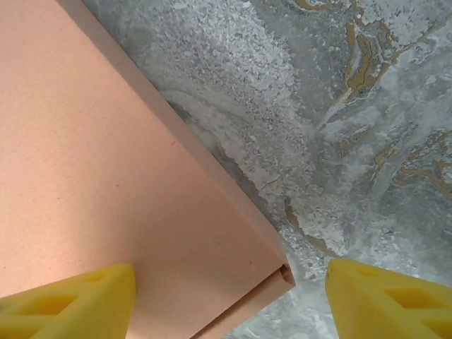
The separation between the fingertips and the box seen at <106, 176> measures 5.2cm.
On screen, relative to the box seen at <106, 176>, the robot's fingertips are lower.
